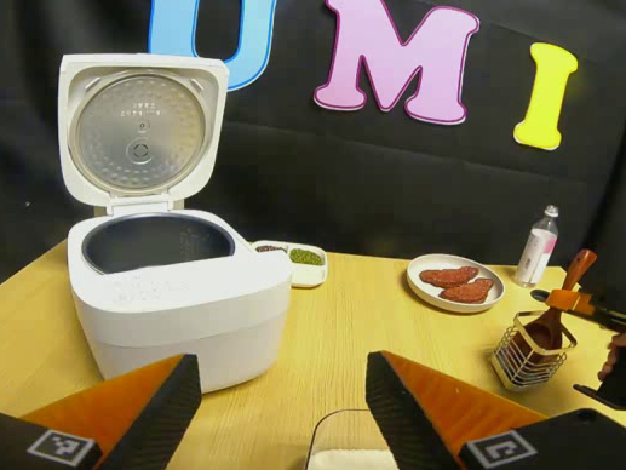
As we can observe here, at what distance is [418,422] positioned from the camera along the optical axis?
0.10m

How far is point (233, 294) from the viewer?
353mm

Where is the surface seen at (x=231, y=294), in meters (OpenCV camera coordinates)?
(-0.074, 0.065, 0.352)

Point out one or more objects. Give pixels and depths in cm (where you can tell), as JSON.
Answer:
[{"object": "small divided dish", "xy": [296, 258]}, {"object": "wire chopstick holder", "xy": [527, 356]}, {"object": "white rice cooker", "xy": [176, 308], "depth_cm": 32.5}, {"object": "wooden spoon", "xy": [553, 317], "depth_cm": 44.3}, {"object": "small bottle", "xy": [538, 246], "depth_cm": 71.3}]

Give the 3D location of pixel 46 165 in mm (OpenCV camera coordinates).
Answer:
(-655, -174, 778)

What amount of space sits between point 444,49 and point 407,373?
0.83m

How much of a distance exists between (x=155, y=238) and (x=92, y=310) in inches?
10.58

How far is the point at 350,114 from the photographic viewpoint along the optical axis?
798 millimetres

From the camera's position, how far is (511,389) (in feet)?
1.49

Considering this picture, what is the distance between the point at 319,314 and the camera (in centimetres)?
61.6

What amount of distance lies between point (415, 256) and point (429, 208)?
5.57 inches

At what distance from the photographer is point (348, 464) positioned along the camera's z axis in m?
0.32

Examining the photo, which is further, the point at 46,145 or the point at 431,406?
the point at 46,145

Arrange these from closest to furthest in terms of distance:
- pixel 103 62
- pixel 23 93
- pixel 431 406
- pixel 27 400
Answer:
1. pixel 431 406
2. pixel 27 400
3. pixel 103 62
4. pixel 23 93

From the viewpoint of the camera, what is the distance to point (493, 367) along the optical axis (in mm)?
506

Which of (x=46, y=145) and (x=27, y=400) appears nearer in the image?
(x=27, y=400)

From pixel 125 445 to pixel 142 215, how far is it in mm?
505

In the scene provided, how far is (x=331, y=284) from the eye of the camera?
719 mm
